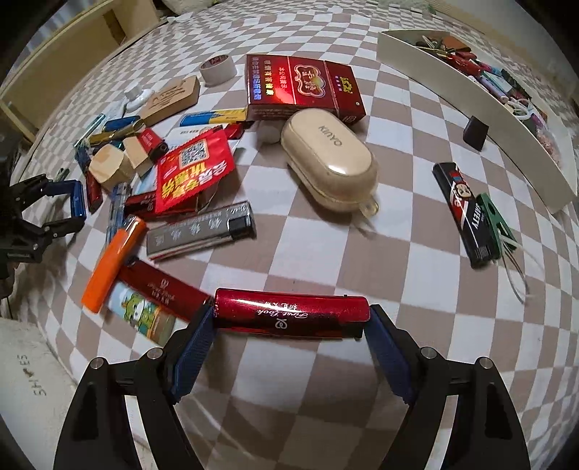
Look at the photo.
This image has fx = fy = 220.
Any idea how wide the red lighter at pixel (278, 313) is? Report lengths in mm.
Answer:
21
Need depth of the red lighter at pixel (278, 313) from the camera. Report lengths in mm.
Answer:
105
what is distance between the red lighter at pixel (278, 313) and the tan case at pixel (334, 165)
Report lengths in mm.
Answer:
80
